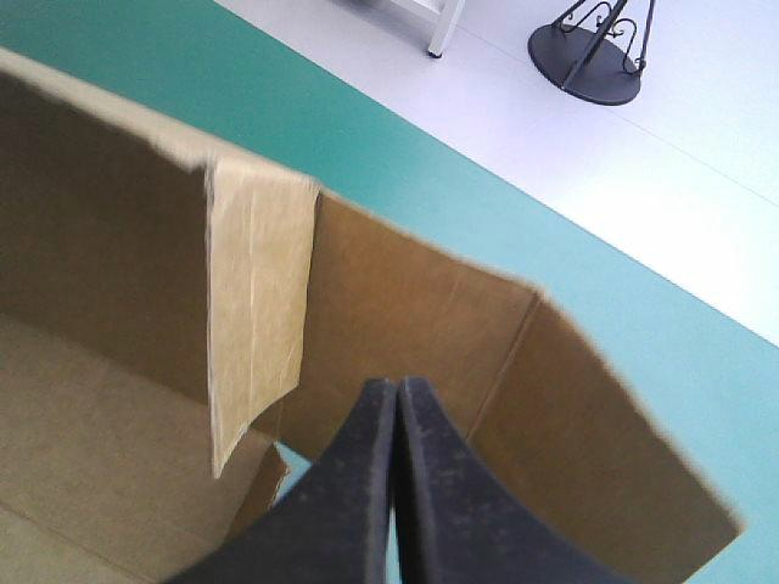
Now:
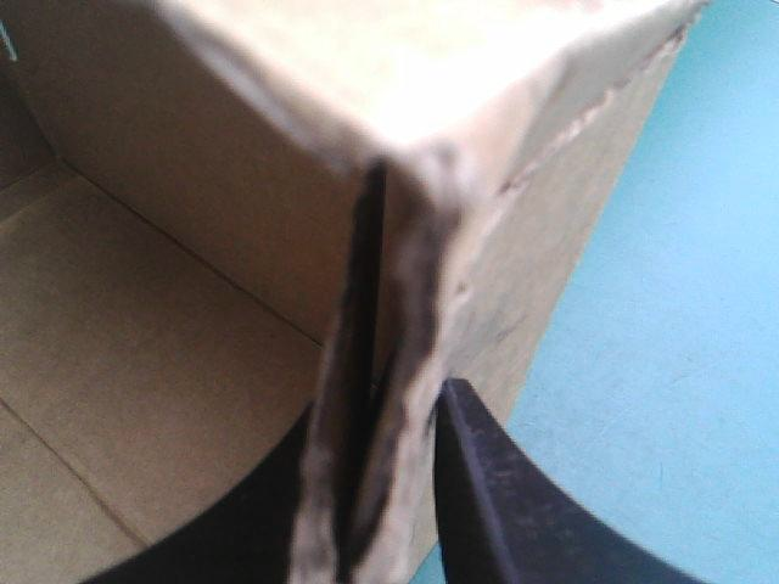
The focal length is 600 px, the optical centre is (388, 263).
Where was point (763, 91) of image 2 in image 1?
[423, 212]
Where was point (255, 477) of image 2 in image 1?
on the gripper
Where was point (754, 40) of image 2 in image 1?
[421, 177]
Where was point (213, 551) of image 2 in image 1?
on the gripper
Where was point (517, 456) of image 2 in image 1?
on the gripper
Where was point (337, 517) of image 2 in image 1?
on the gripper
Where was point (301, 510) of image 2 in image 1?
on the gripper
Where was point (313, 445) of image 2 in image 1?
on the gripper
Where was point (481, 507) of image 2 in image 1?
on the gripper
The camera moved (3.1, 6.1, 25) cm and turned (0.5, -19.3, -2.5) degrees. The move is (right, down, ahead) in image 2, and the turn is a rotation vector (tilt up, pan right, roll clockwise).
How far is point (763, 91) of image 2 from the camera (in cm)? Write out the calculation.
In image 1: (423, 212)
Lens distortion: small
With the camera's turn undone = (423, 212) rotated by (-0.5, 19.3, 2.5) degrees = (640, 220)
Disparity in y = 220 - 91 = 129 px
Pixels from centre = 220 - 263 = -43 px
Depth = (focal length · move down - pixels from centre · move ahead) / disparity = (600 · 6.1 - (-43) · 25) / 129 = (3660 - (-1075)) / 129 = 4735 / 129 = 36.7 cm
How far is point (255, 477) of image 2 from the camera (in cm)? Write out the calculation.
In image 1: it moves with the camera, so can't triangulate
Estimated depth ≈ 8.2 cm
